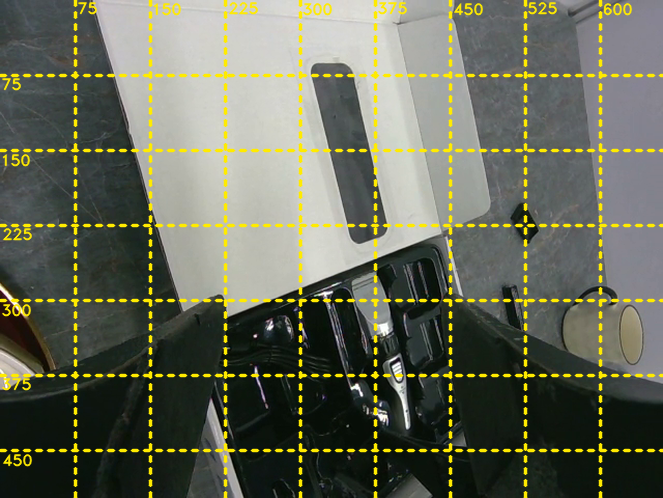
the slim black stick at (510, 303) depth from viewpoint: 0.567 m
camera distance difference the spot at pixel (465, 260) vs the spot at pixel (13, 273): 0.267 m
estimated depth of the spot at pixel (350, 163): 0.344 m
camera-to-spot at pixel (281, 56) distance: 0.309 m
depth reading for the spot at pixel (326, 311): 0.341 m
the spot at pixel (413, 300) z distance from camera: 0.404 m
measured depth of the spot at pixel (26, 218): 0.264 m
